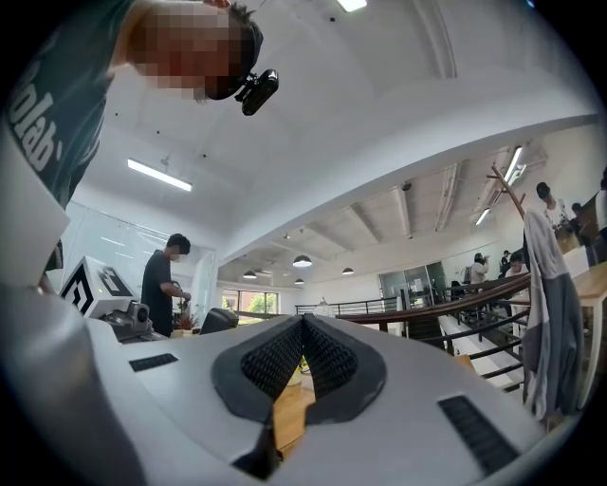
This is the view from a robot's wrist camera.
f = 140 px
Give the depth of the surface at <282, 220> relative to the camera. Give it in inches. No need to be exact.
About 77 in.
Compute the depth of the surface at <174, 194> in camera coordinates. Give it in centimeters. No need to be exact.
About 265 cm.
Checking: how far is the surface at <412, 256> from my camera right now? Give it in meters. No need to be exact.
About 5.06 m.
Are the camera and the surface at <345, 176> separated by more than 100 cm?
Yes.
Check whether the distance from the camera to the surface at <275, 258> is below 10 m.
Yes.
